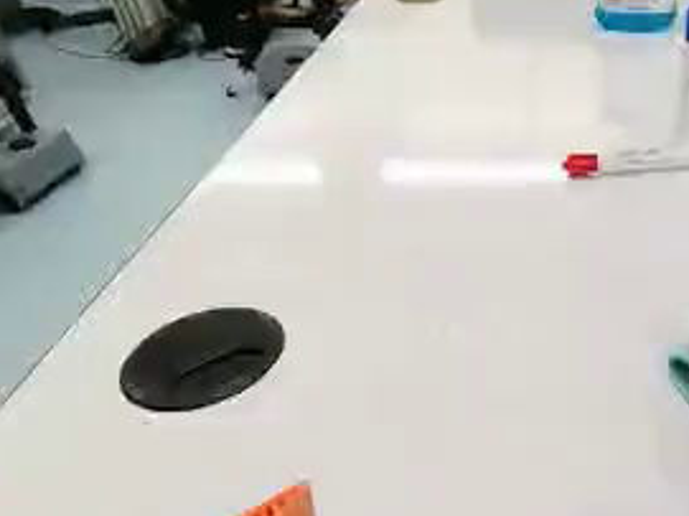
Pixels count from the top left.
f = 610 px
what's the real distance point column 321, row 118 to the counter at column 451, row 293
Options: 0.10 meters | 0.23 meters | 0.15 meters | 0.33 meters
0.33 meters
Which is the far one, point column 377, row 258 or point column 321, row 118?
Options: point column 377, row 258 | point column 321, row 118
point column 321, row 118
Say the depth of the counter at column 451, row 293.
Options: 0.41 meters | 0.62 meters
0.41 meters
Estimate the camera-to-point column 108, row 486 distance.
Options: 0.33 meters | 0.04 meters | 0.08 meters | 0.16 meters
0.33 meters
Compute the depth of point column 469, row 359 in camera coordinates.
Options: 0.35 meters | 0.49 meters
0.35 meters
